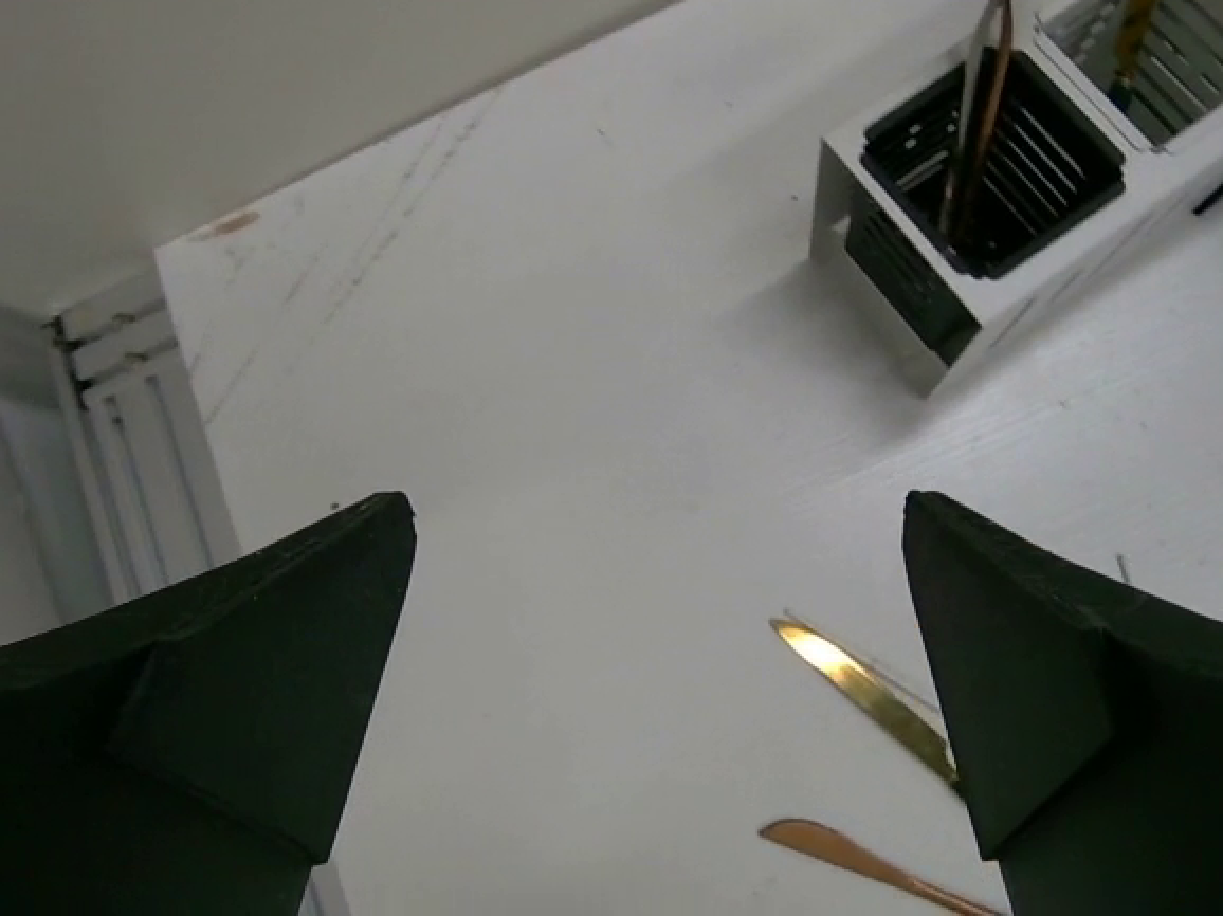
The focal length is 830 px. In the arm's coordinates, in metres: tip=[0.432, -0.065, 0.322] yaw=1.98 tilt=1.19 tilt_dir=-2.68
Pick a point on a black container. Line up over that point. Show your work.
Black container: at (1050, 174)
Where the gripper would land: (743, 617)
Error right in the image ≈ 0.150 m
Error up in the image ≈ 0.188 m
Image right, in the arm's axes = (cos(yaw), sin(yaw)) = (cos(1.98), sin(1.98)) = (-0.398, 0.917)
Image up, in the arm's axes = (-sin(yaw), cos(yaw)) = (-0.917, -0.398)
Move = error right * image right + error up * image up = 0.150 * (-0.398, 0.917) + 0.188 * (-0.917, -0.398) = (-0.232, 0.063) m
Goal = tip + move = (0.432, -0.065) + (-0.232, 0.063) = (0.200, -0.002) m
Distance to move = sqrt((-0.232)^2 + 0.063^2) = 0.240 m
Lined up to begin with (within 0.02 m)? 0.240 >= 0.02, so no
